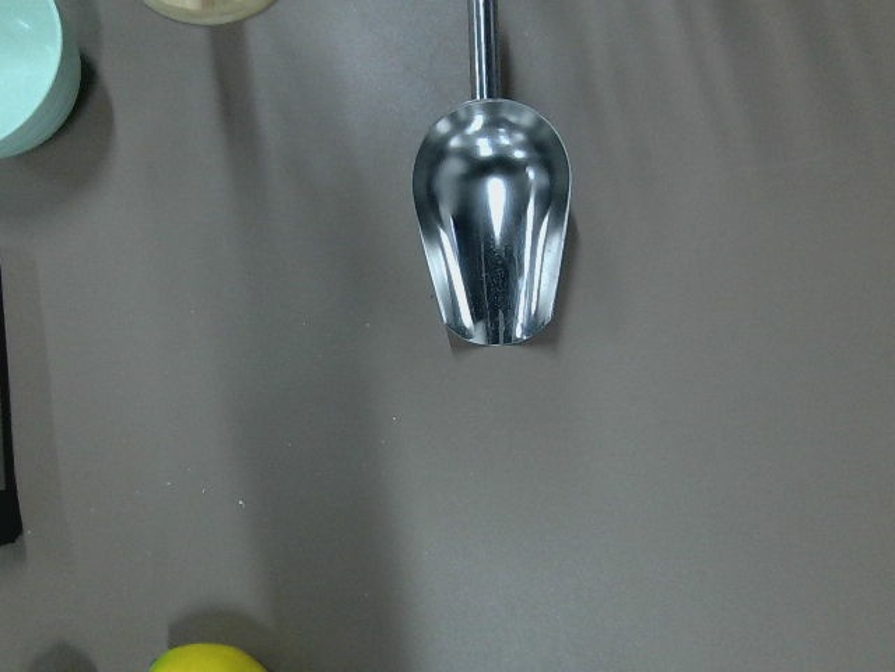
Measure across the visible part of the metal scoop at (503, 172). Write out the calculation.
True size ≈ 9.4 cm
Edges: (414, 172), (569, 172)
Apparent size = 569 - 414 = 155 px
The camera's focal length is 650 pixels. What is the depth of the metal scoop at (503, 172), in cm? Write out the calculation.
Distance from the camera = focal length · true size / apparent size = 650 · 9.4 / 155 = 39.4 cm
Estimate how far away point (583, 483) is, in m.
0.408
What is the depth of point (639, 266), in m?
0.418
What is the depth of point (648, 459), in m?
0.406
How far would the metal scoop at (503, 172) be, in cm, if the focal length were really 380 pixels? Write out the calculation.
Distance from the camera = focal length · true size / apparent size = 380 · 9.4 / 155 = 23.0 cm
